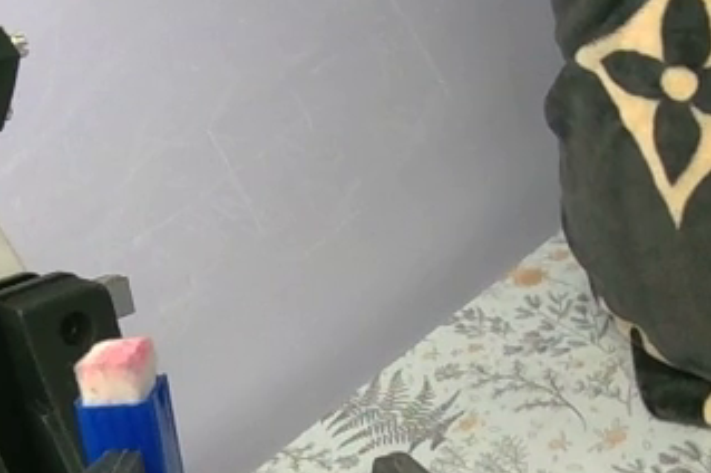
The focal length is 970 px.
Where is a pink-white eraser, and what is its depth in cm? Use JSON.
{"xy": [117, 369], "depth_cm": 14.6}
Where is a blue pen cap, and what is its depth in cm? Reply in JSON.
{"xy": [137, 429], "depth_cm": 15.0}
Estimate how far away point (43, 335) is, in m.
0.19
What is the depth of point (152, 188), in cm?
76.2
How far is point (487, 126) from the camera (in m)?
0.90
